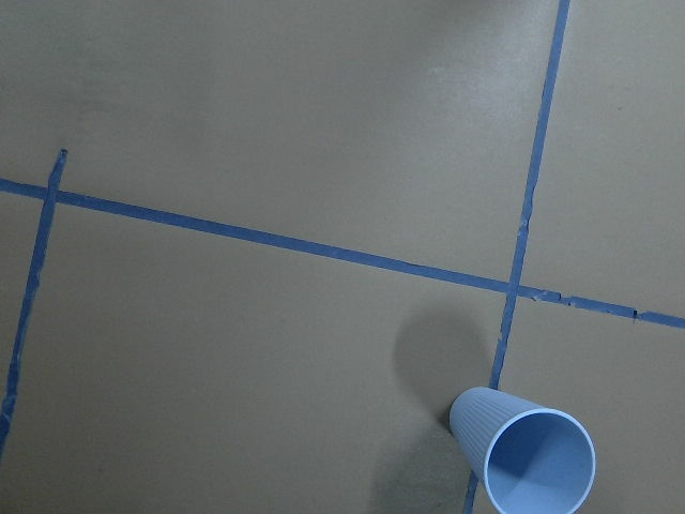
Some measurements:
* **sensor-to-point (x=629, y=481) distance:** 0.471 m
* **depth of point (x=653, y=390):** 0.473 m
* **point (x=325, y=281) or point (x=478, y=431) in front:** Point (x=478, y=431)
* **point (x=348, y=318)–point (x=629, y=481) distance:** 0.315 m
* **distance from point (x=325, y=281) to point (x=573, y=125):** 0.269 m
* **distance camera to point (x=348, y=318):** 0.432 m
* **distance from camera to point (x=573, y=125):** 0.459 m
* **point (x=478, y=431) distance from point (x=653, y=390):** 0.219 m
